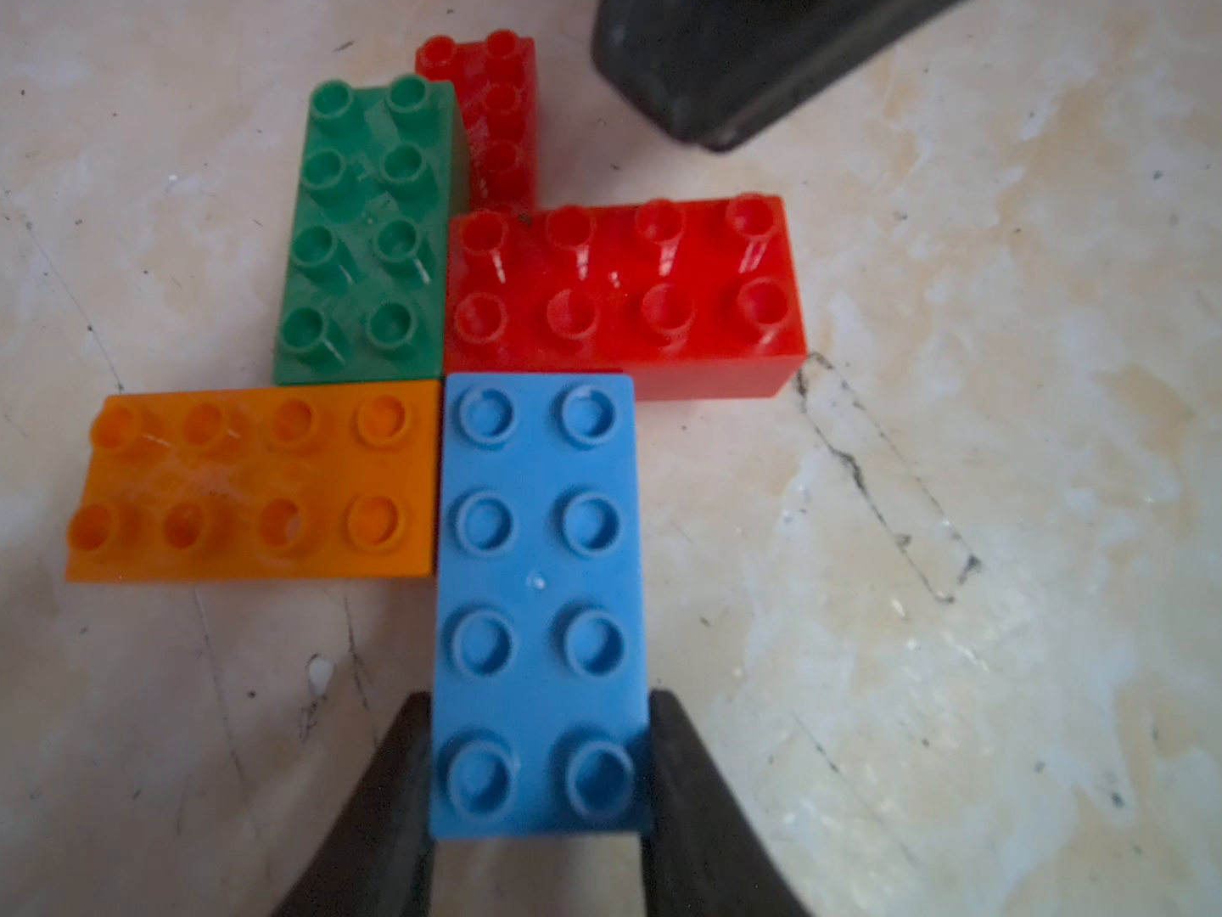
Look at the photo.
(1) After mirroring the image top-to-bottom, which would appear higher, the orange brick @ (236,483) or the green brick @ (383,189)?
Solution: the orange brick
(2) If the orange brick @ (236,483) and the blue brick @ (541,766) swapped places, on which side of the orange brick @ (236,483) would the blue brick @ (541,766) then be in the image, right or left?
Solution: left
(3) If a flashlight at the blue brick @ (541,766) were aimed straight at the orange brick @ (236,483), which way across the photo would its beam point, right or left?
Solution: left
